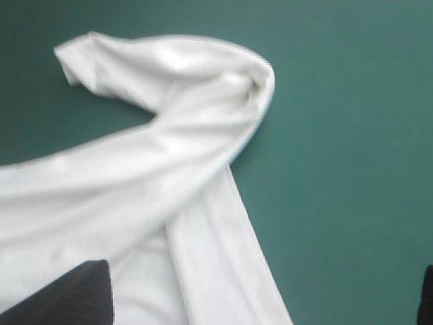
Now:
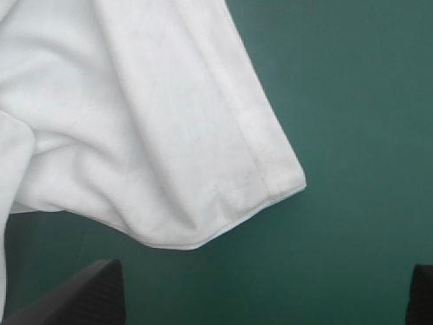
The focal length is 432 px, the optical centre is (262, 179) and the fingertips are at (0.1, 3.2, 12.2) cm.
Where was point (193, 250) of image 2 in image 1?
out of view
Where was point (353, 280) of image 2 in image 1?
out of view
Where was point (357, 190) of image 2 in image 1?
out of view
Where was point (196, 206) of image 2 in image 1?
out of view
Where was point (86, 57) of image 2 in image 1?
[165, 313]
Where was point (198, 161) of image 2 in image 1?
out of view
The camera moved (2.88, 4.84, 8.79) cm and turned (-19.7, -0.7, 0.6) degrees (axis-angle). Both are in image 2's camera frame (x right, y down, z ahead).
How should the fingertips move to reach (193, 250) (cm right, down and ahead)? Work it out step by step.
In image 1: out of view, so can't triangulate
Depth by eye ≈ 24.7 cm
Right of the camera = (x − centre x) × depth ÷ focal length = (193 − 262) × 24.7 ÷ 432 = -3.9 cm
Down from the camera = (y − centre y) × depth ÷ focal length = (250 − 179) × 24.7 ÷ 432 = 4.1 cm
Offset = (right, down, depth) − fingertips = (-3.9, 4.1, 24.7) − (0.1, 3.2, 12.2) = (-4.0, 0.9, 12.5) cm
Between the fingers? no
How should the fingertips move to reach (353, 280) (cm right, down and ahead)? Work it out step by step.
In image 1: out of view, so can't triangulate
Depth by eye ≈ 25.8 cm
Right of the camera = (x − centre x) × depth ÷ focal length = (353 − 262) × 25.8 ÷ 432 = 5.4 cm
Down from the camera = (y − centre y) × depth ÷ focal length = (280 − 179) × 25.8 ÷ 432 = 6.0 cm
Offset = (right, down, depth) − fingertips = (5.4, 6.0, 25.8) − (0.1, 3.2, 12.2) = (5.3, 2.8, 13.6) cm
Between the fingers? no
